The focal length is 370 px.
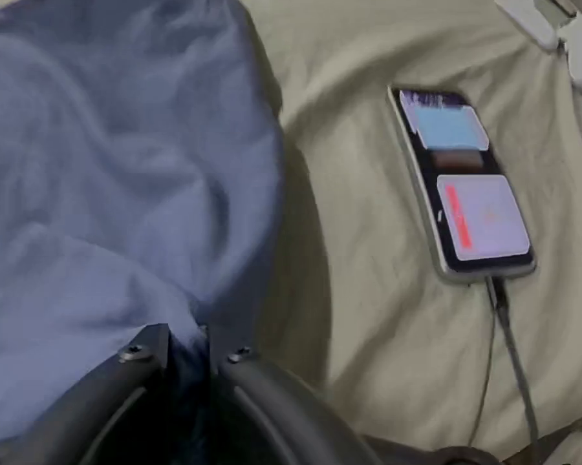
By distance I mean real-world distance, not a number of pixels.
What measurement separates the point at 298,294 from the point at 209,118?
12.5cm

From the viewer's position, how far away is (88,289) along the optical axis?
0.152 metres

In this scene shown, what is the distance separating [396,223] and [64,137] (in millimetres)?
222

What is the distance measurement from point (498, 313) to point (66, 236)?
24.1cm

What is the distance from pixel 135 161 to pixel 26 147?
10.6cm

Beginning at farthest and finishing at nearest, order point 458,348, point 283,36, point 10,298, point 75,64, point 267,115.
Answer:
1. point 283,36
2. point 75,64
3. point 267,115
4. point 458,348
5. point 10,298

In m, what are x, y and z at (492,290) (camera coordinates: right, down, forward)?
(0.118, 0.036, 0.197)

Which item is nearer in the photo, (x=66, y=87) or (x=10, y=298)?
(x=10, y=298)

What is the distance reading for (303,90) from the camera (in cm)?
26.0

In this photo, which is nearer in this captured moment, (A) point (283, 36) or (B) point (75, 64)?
(B) point (75, 64)

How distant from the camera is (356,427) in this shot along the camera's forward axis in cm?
16.2

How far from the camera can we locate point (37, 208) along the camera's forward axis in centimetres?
17.4

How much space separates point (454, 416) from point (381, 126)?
18.6 cm

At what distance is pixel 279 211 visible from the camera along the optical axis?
191mm

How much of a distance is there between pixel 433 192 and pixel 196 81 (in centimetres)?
17.9

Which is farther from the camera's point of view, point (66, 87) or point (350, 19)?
point (350, 19)

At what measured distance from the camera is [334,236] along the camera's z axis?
0.207 meters

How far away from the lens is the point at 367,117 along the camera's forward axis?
252 millimetres

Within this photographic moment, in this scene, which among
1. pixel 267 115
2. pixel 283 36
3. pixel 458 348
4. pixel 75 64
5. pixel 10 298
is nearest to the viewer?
pixel 10 298

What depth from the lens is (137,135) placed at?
0.205 metres

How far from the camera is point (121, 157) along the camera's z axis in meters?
0.188

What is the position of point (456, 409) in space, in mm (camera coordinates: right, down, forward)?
(88, 90, 167)

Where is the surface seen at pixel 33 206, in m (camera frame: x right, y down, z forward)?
(-0.146, -0.011, 0.175)
